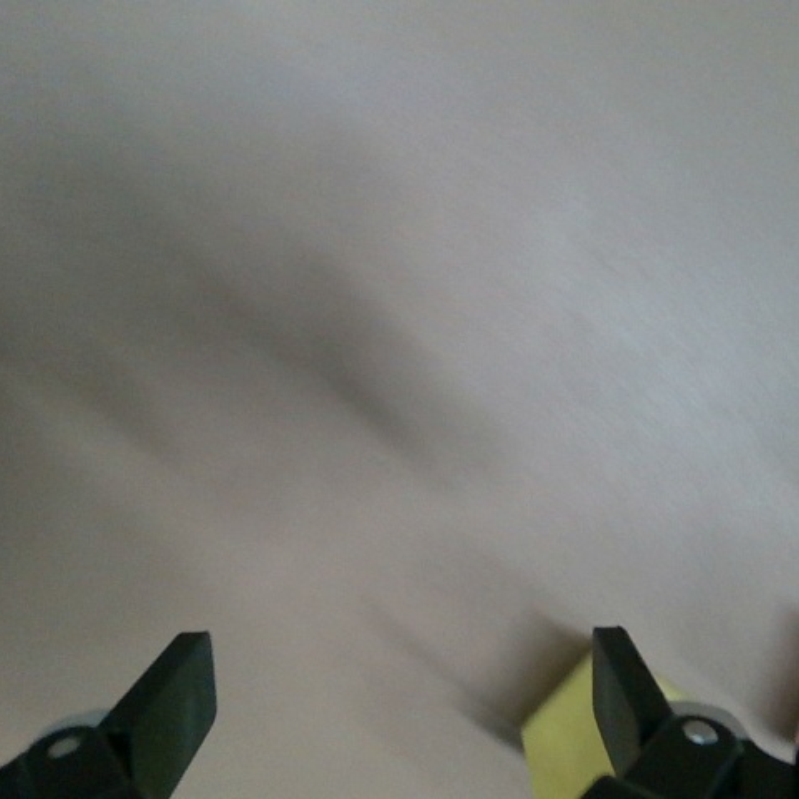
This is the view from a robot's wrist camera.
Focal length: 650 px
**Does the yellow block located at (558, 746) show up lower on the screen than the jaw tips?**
yes

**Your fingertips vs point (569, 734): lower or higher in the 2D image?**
higher

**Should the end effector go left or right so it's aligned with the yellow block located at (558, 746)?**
right

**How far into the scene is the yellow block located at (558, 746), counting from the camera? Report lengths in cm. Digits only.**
26.0

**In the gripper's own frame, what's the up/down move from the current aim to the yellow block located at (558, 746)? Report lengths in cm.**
down: 9.1

